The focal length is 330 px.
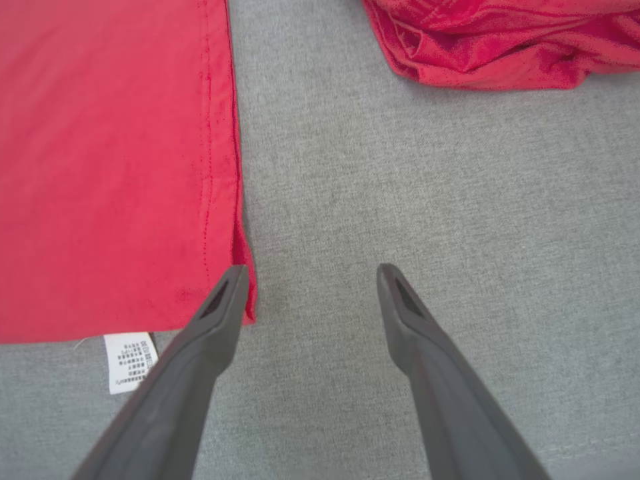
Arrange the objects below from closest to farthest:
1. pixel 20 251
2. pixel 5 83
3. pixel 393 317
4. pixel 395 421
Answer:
pixel 393 317 → pixel 395 421 → pixel 20 251 → pixel 5 83

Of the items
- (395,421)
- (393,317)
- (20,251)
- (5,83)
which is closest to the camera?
(393,317)

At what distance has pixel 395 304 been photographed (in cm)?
9.0

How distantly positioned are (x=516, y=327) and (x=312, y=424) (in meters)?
0.100

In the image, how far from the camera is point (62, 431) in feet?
0.499

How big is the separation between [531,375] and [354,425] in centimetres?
8.0

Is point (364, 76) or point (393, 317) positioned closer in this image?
point (393, 317)

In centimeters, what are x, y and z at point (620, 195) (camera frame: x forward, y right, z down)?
(14.9, 14.2, -2.1)

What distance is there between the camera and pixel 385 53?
0.568 ft

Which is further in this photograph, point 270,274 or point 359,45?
point 359,45

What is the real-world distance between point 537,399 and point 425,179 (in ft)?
0.357

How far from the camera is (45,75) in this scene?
19.4 cm

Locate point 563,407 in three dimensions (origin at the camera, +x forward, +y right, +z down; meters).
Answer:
(0.138, 0.105, 0.073)

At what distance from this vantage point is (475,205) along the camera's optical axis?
15.3 cm

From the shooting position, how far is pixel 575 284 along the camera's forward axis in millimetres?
145

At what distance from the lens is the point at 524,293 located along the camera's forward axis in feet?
0.479

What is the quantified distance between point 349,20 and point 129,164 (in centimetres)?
14.5

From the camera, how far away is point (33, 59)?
0.200 metres

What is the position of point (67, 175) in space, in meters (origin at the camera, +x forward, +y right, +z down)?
(0.172, -0.135, -0.034)

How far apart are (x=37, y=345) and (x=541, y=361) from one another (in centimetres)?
23.8

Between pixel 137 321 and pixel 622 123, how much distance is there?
25.6 centimetres

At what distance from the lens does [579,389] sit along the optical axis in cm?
13.8

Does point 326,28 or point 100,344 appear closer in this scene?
point 100,344
